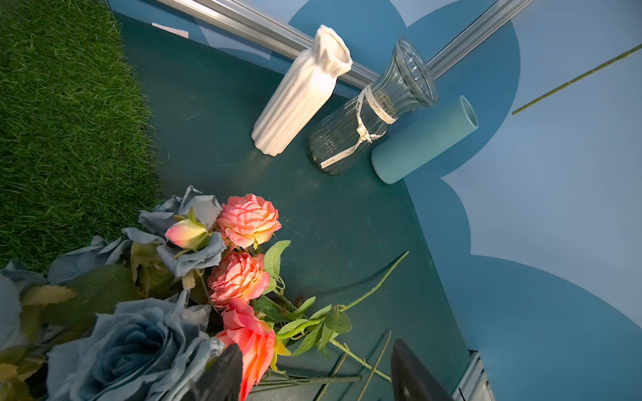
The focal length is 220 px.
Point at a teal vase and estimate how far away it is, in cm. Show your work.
Position in the image: (424, 139)
Edge pixels: (412, 122), (435, 156)
Size in pixels = √((435 − 412)² + (156 − 122)²) = 41 px
True size ≈ 8.5 cm
Depth = focal length × true size / size in pixels = 220 × 8.5 / 41 = 45.6 cm
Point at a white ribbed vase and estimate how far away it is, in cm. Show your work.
Position in the image: (302, 94)
Edge pixels: (259, 149), (341, 39)
Size in pixels = √((341 − 259)² + (149 − 39)²) = 137 px
True size ≈ 17.9 cm
Depth = focal length × true size / size in pixels = 220 × 17.9 / 137 = 28.7 cm
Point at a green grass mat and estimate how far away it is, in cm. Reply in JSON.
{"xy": [63, 121], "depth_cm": 21.7}
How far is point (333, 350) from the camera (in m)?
0.342
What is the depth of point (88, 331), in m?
0.147
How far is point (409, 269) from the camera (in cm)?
53.3
